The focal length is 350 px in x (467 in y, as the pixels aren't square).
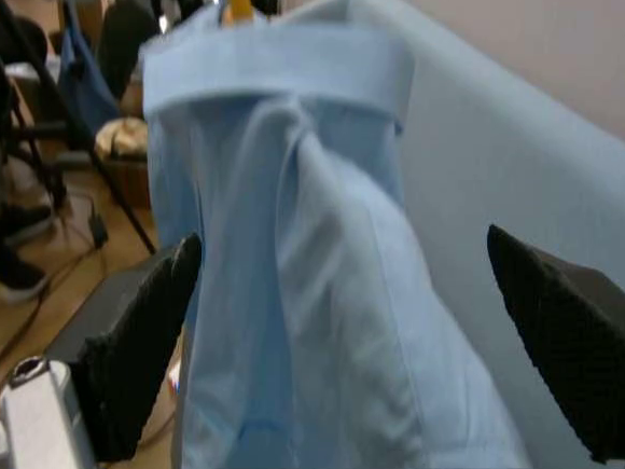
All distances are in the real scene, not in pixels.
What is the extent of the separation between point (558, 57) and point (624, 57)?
0.11 m

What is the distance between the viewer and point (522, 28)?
29.01 inches

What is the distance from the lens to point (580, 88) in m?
0.64

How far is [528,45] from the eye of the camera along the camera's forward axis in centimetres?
72.5

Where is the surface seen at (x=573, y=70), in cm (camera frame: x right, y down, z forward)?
(48.3, -22.7, 64.5)

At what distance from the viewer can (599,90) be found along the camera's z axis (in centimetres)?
60.5

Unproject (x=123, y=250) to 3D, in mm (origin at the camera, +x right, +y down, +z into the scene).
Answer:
(-765, 49, 1414)

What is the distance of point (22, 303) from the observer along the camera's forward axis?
3.974ft

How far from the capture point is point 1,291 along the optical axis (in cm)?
122.0

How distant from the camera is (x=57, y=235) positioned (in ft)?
4.72

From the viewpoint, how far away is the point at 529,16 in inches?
28.35

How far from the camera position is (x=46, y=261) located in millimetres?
1345

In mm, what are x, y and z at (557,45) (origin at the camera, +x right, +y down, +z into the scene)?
(469, -270, 669)
